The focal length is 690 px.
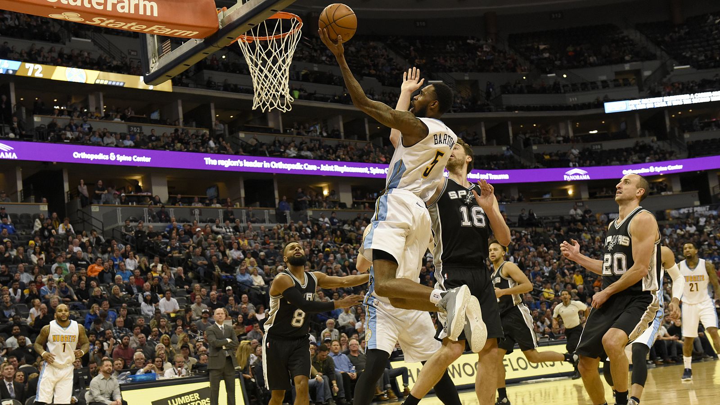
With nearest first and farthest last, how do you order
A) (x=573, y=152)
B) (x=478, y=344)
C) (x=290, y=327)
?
1. (x=478, y=344)
2. (x=290, y=327)
3. (x=573, y=152)

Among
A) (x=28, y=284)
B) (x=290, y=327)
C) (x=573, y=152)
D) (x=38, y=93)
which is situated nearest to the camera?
(x=290, y=327)

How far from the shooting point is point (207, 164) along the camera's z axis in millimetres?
28344

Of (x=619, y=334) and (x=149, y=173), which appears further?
(x=149, y=173)

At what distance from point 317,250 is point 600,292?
1746cm

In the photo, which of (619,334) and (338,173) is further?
(338,173)

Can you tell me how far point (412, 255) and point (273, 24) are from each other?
8900 millimetres

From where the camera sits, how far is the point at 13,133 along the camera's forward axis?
2397 centimetres

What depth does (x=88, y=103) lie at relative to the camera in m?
29.1

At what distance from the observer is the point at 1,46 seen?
2500 cm

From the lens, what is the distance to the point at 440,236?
5.66 m

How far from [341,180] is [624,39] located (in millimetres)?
22000

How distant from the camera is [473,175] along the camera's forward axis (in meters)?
34.9

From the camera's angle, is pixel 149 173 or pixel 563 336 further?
pixel 149 173

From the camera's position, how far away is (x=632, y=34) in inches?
1752

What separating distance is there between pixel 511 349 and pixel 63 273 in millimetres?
12028

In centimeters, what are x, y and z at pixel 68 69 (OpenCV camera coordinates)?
(-1094, -500, 2605)

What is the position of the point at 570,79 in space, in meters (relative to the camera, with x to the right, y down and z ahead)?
(12.92, -7.53, 42.53)

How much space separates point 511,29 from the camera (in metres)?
45.2

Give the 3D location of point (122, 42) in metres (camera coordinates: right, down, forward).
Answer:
(-10.55, -7.13, 30.80)

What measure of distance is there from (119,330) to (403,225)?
37.2 ft

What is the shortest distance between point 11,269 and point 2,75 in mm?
11405

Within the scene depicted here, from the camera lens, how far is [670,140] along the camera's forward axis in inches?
1560
